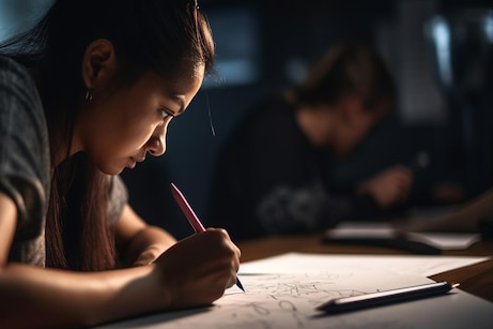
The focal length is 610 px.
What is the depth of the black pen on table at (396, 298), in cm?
60.9
